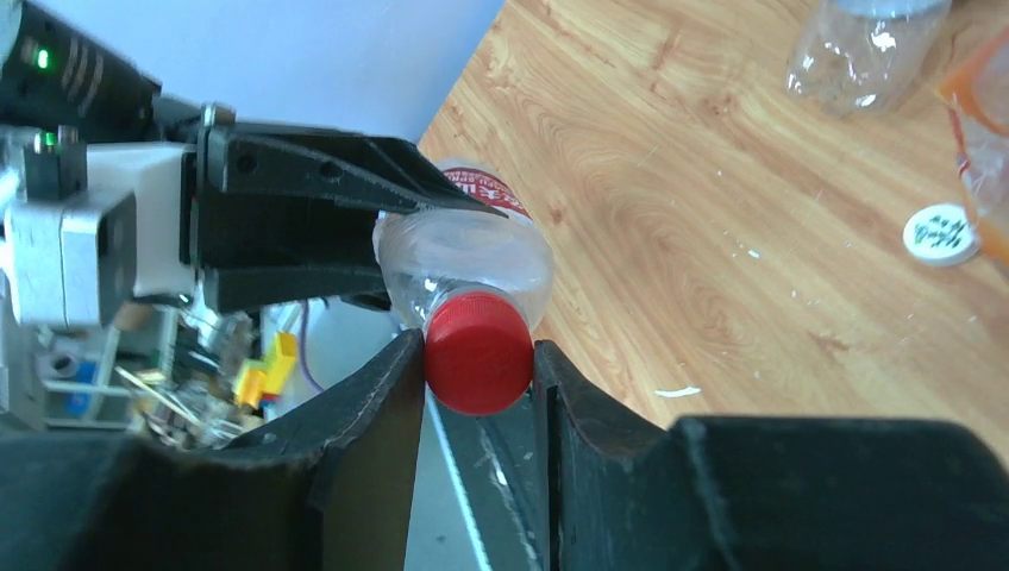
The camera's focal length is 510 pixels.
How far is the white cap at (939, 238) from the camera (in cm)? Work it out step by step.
Real size ≈ 3.0 cm
Endpoints: (927, 208), (950, 264)
Size in pixels = √((950 − 927)² + (264 − 208)²) = 61 px
Depth = focal length × real size ÷ size in pixels = 510 × 3.0 ÷ 61 = 25.1 cm
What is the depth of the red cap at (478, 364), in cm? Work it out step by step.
Real size ≈ 3.4 cm
Endpoints: (478, 293), (478, 414)
Size in pixels = 414 − 293 = 121 px
Depth = focal length × real size ÷ size in pixels = 510 × 3.4 ÷ 121 = 14.3 cm
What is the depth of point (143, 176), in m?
0.189
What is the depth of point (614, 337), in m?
0.406
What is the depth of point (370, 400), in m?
0.094
